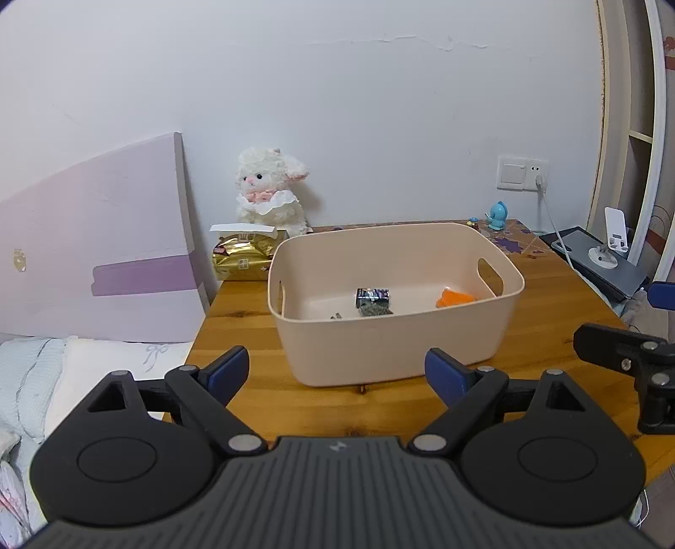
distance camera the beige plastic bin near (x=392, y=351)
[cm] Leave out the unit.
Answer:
31.7
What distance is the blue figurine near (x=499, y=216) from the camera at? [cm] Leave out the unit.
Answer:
69.5
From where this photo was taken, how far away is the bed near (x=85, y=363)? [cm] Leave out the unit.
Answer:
70.2
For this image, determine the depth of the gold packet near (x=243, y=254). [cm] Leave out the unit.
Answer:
57.0
